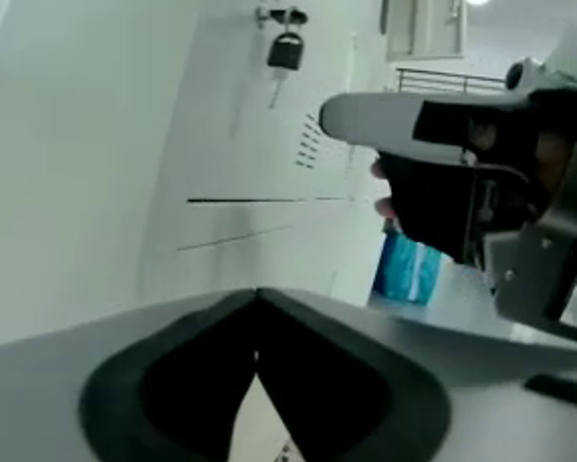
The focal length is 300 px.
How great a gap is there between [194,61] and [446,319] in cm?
221.9

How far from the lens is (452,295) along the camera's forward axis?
8.064 feet

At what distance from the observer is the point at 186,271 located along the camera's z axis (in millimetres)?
195

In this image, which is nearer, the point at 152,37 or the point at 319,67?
the point at 152,37

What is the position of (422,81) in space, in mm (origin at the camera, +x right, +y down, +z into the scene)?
(2768, -2814, 5371)

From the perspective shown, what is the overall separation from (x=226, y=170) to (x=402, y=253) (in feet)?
6.609

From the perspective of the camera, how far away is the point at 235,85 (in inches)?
7.09

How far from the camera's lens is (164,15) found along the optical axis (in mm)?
136

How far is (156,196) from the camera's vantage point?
14.8 cm

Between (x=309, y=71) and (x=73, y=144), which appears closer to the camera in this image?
(x=73, y=144)

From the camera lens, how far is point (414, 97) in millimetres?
123

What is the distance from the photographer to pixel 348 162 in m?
0.593

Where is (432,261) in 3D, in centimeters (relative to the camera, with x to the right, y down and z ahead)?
(96.3, 23.2, 204.0)

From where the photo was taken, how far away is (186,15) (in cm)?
13.1

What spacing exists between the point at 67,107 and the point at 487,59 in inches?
276.52

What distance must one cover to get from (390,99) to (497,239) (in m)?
0.086

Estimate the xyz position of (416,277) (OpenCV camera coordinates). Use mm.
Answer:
(848, 331, 2049)

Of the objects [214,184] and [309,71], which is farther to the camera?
[309,71]

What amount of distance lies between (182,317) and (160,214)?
83mm

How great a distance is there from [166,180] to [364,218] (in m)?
0.911

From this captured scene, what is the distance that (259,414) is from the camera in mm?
456

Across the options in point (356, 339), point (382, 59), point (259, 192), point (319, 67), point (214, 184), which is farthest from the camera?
point (382, 59)

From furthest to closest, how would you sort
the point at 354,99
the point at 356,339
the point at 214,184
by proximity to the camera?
the point at 214,184 > the point at 354,99 > the point at 356,339
